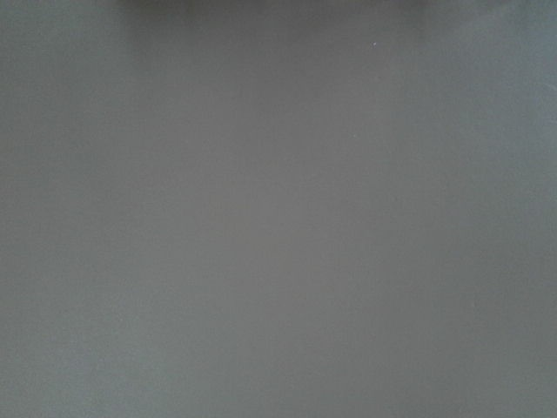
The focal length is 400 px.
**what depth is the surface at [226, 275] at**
About 0.342 m from the camera.

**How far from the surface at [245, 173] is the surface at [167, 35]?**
Somewhere around 0.126 m.

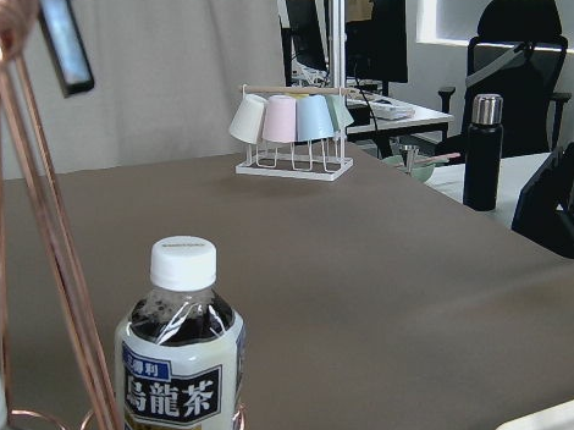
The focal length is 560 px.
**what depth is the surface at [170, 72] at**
About 1.880 m from the camera.

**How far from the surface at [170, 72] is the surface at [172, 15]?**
Somewhere around 0.178 m.

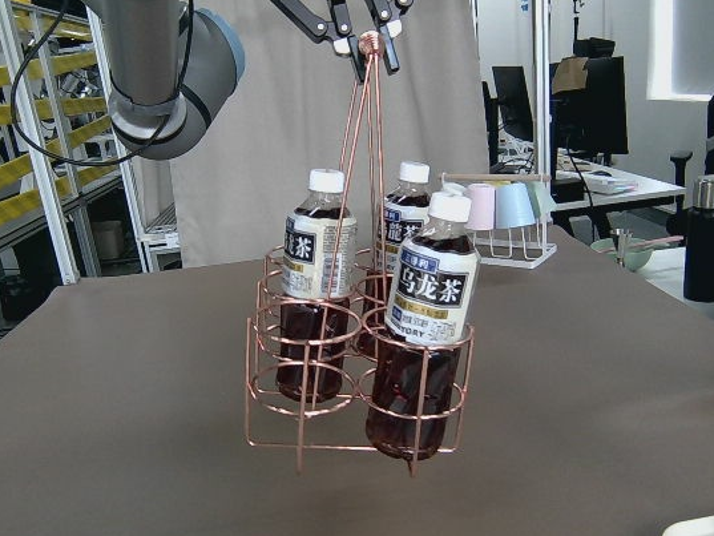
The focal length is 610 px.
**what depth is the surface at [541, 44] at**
About 1.407 m from the camera.

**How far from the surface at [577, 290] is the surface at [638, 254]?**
Somewhere around 0.415 m.

